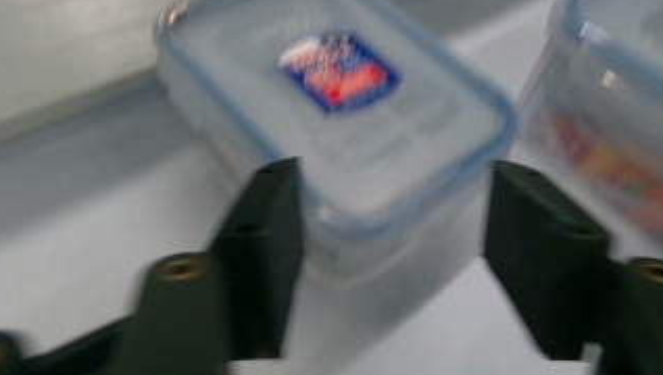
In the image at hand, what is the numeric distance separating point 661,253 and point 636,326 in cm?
17.2

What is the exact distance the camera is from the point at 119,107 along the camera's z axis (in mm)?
213

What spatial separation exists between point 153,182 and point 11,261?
2.16 inches

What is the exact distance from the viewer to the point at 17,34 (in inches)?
8.55

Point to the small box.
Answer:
[334,128]

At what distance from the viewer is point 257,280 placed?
7.9 centimetres

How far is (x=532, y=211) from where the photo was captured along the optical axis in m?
0.087

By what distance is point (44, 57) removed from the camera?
0.210 m

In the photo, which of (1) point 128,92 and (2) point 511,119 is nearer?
(2) point 511,119

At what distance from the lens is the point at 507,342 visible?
0.164 m

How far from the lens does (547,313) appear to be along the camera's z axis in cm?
8.1

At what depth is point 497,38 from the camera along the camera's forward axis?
0.277 m

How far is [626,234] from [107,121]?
0.241 m

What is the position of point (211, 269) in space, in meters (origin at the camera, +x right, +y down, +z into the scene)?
(-0.019, 0.013, 0.074)

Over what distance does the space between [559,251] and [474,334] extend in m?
0.098

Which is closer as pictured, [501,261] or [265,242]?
[265,242]

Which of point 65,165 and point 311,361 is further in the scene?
point 65,165

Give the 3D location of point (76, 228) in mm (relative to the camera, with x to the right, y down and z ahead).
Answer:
(-95, 15, 176)
